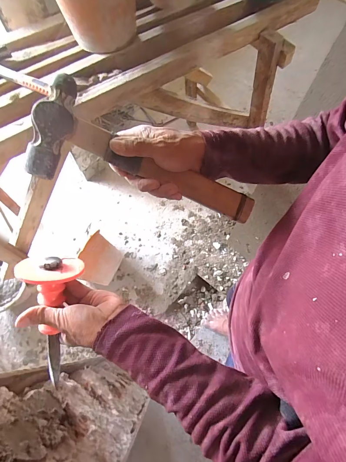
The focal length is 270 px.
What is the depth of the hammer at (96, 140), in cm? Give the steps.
Edges: (27, 149), (253, 201)
Real size across the line of sight ≈ 29.8 cm
Size in the image = √((253 - 27)² + (201 - 149)²) = 232 px
Depth = focal length · real size / size in the image = 270 · 29.8 / 232 = 34.7 cm
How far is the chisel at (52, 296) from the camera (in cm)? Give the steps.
Edges: (81, 260), (53, 385)
Real size across the line of sight ≈ 17.2 cm
Size in the image = √((81 - 53)² + (385 - 260)²) = 128 px
Depth = focal length · real size / size in the image = 270 · 17.2 / 128 = 36.3 cm
